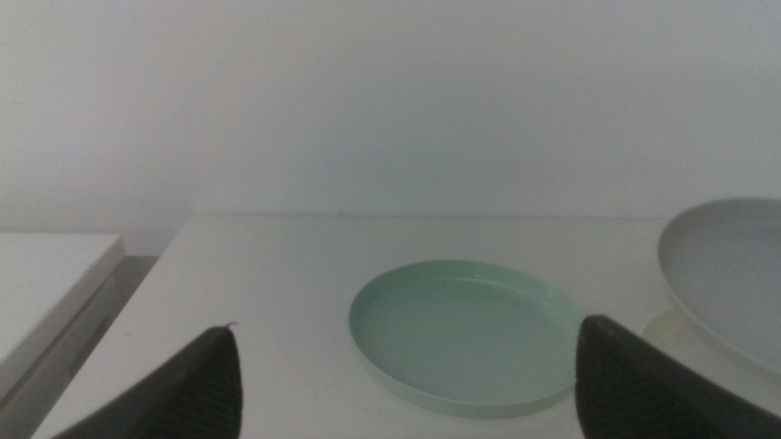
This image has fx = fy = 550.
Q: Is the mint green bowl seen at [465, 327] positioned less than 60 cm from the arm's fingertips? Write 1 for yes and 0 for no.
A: 1
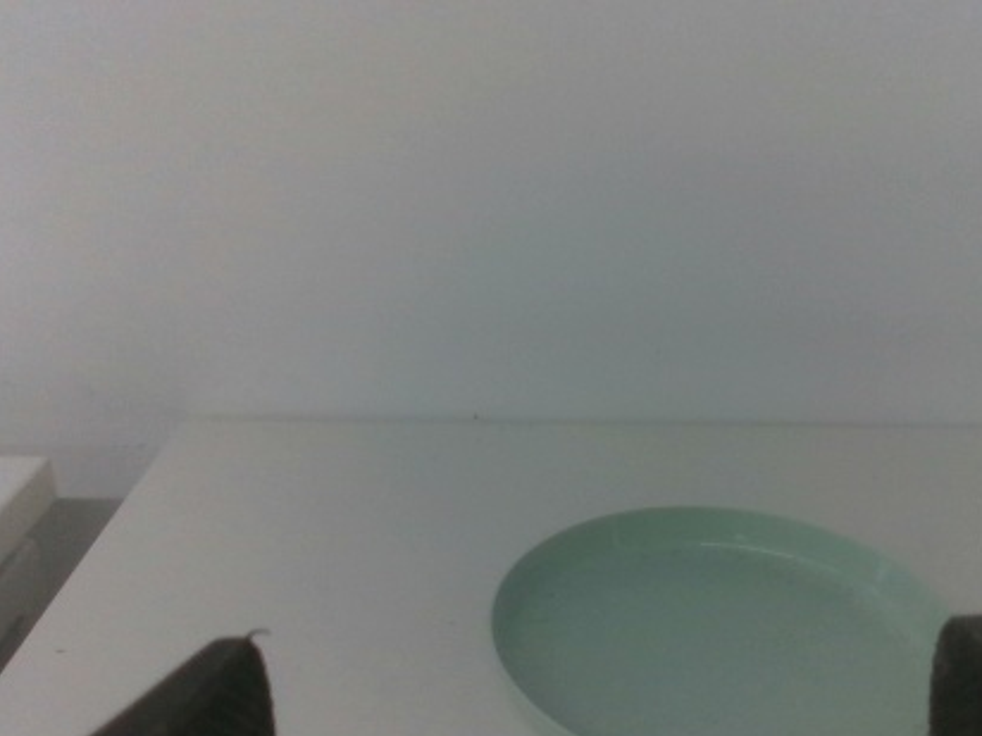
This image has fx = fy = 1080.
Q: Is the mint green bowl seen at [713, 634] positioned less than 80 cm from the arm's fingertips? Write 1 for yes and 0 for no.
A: 1
